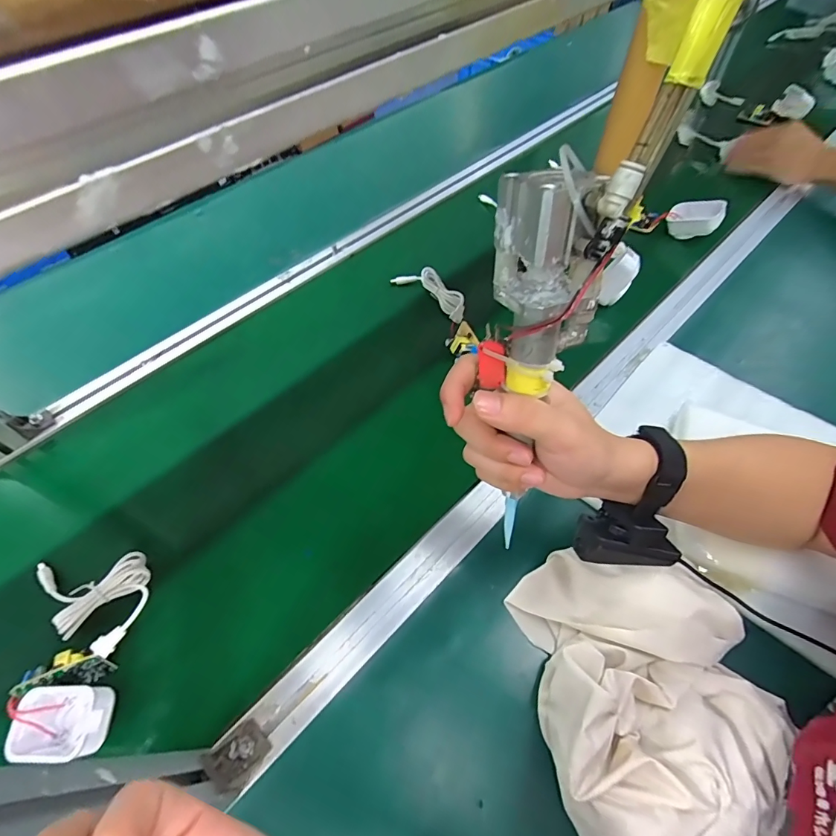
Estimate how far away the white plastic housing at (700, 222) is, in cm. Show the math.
Edge pixels: (665, 221), (727, 211)
True size ≈ 9.3 cm
Apparent size = √((727 - 665)² + (221 - 211)²) = 63 px
Focal length ≈ 440 px
Depth = focal length · true size / apparent size = 440 · 9.3 / 63 = 65.0 cm
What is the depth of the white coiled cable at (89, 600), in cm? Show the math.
Edge pixels: (36, 576), (151, 576)
True size ≈ 10.3 cm
Apparent size = 151 - 36 = 115 px
Depth = focal length · true size / apparent size = 440 · 10.3 / 115 = 39.4 cm
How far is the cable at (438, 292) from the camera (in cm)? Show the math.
Edge pixels: (393, 277), (463, 320)
True size ≈ 11.3 cm
Apparent size = √((463 - 393)² + (320 - 277)²) = 82 px
Depth = focal length · true size / apparent size = 440 · 11.3 / 82 = 60.6 cm
